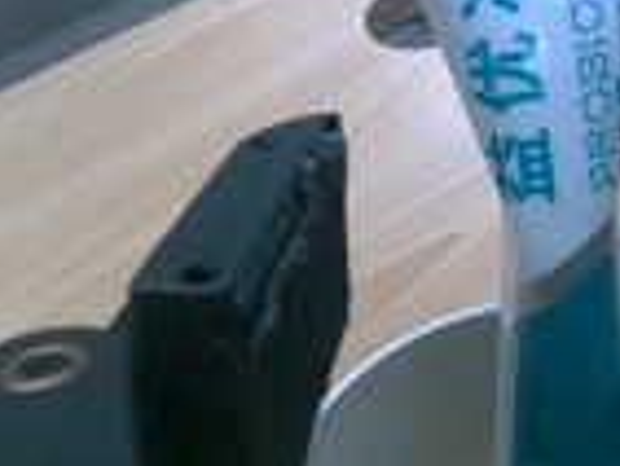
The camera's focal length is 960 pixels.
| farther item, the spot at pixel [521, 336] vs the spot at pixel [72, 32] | spot at pixel [72, 32] |
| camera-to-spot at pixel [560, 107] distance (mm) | 93 |
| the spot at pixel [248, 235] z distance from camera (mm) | 78 |
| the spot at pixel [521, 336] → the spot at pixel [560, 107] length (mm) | 30 |
